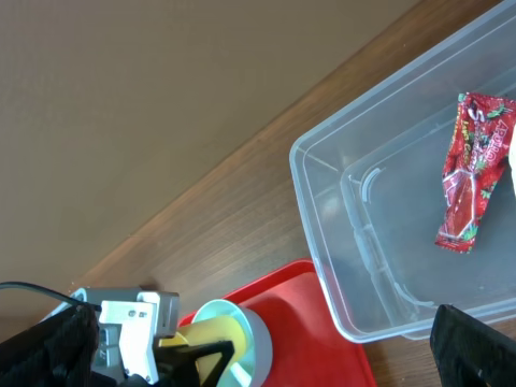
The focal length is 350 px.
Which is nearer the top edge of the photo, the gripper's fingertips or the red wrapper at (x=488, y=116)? The red wrapper at (x=488, y=116).
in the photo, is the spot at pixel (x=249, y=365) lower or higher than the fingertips Lower.
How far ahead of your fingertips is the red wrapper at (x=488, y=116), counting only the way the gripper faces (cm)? 21.8 cm.
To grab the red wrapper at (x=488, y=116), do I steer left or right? Right.
